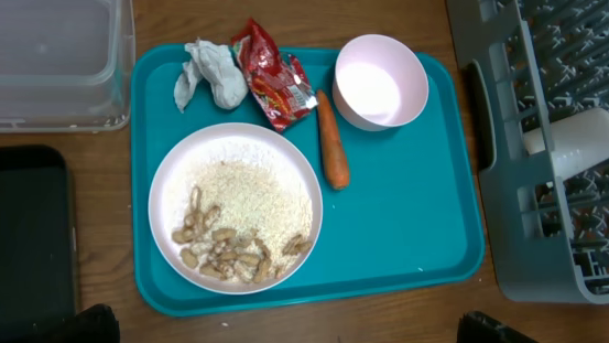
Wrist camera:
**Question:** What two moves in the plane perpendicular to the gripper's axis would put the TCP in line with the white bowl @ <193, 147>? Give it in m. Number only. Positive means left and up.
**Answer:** +0.104, -0.050

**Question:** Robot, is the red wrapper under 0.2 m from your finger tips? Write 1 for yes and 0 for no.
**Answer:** 0

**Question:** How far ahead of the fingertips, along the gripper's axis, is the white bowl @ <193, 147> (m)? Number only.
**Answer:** 0.304

